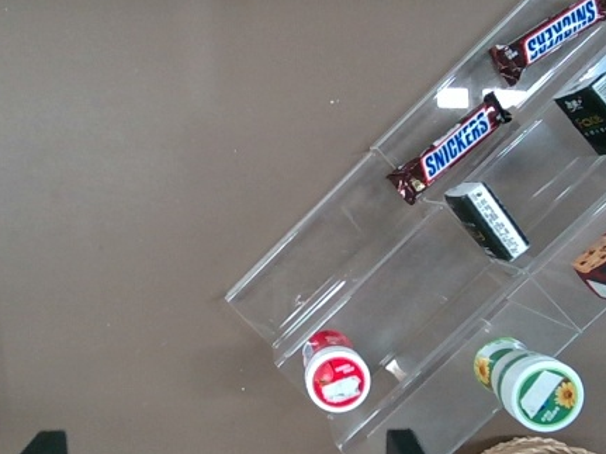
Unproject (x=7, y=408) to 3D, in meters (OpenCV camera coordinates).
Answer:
(-0.336, 0.207, 0.613)

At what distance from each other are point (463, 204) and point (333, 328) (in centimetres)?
21.1

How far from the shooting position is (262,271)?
0.62 meters

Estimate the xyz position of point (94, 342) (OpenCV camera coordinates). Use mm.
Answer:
(-235, 130, 613)

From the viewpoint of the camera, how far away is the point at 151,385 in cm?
62.0

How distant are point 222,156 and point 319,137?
108 mm

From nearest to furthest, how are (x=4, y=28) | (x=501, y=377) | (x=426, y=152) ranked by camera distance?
1. (x=501, y=377)
2. (x=426, y=152)
3. (x=4, y=28)

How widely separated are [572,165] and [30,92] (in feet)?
1.93

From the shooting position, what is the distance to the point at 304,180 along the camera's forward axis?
61.7cm

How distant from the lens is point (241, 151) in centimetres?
61.0

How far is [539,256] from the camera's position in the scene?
51.0 cm

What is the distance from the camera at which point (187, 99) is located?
60.2cm

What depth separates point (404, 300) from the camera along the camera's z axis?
0.63m

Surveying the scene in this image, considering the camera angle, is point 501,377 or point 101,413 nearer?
point 501,377

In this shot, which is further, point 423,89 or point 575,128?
point 423,89

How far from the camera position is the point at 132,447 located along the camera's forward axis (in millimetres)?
623

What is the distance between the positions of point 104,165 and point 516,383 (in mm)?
454
